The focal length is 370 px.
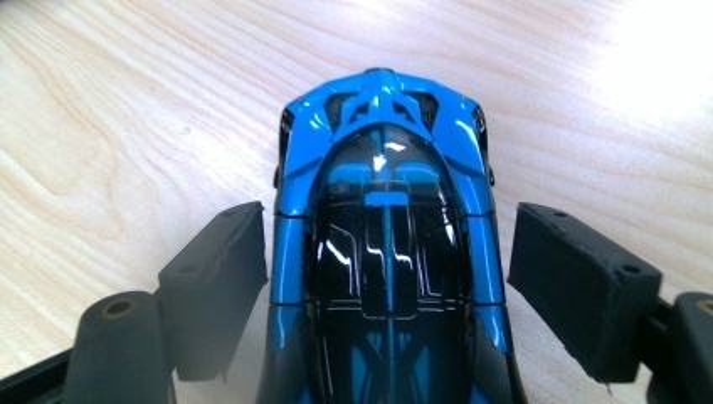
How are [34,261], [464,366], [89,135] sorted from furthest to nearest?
[89,135] → [34,261] → [464,366]

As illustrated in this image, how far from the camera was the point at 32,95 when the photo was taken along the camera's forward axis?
160mm

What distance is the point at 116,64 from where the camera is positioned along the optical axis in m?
0.17

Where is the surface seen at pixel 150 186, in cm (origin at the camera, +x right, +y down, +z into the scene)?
(-7.9, -0.6, 13.9)

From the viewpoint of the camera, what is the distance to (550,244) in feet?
0.26

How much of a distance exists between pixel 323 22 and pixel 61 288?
0.15 metres

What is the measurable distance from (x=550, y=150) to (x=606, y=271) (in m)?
0.09

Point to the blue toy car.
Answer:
(387, 253)

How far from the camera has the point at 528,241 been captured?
0.280ft

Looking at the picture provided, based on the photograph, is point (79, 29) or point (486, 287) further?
point (79, 29)

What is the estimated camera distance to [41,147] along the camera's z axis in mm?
149

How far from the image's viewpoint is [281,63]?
16.2 centimetres

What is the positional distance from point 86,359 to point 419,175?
2.69 inches

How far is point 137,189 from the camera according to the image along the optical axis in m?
0.14

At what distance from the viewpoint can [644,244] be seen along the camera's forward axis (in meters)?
0.12

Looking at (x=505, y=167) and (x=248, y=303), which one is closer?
(x=248, y=303)

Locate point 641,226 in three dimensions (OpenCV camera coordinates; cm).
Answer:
(9.8, 0.9, 12.5)

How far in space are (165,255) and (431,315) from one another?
0.10 meters
